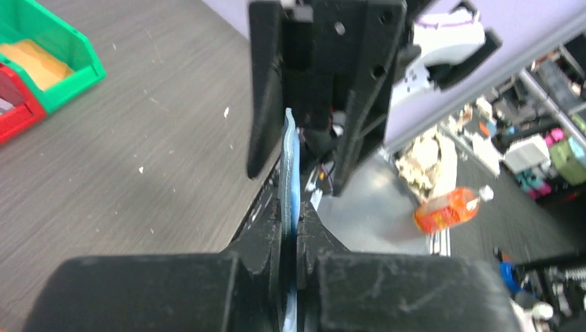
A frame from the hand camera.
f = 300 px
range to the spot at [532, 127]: 1.208 meters
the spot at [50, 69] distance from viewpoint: 0.472 meters
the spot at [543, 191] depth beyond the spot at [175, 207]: 3.740 meters
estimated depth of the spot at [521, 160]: 4.164 meters
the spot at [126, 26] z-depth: 0.616 meters
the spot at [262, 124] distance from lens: 0.194 meters
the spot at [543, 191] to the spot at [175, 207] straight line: 5.333 meters
